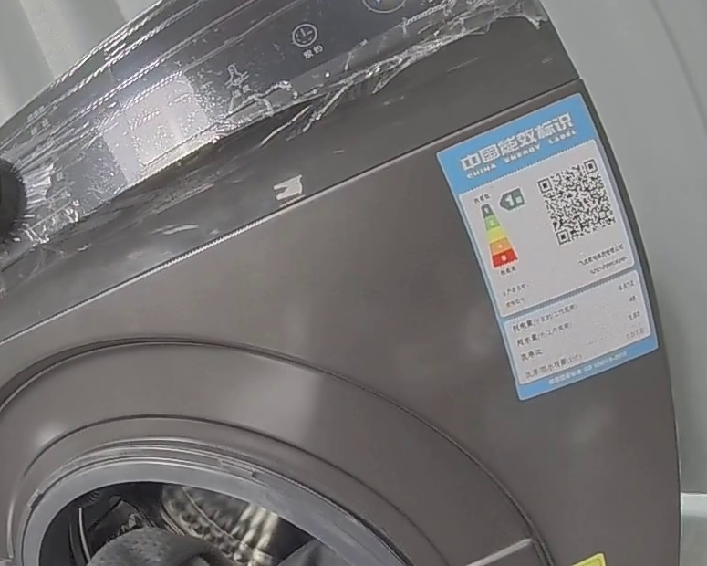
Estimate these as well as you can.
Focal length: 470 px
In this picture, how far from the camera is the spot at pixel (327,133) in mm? roughly 204 mm
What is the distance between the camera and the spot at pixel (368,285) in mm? roughly 215 mm
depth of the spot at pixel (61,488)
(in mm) roughly 254 mm
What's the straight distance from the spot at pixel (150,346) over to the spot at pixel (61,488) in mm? roughly 133 mm
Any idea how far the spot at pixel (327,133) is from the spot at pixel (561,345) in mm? roughly 134 mm
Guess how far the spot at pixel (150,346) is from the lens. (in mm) roughly 235 mm
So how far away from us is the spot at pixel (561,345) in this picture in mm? roughly 213 mm
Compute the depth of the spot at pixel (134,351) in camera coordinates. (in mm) roughly 237 mm
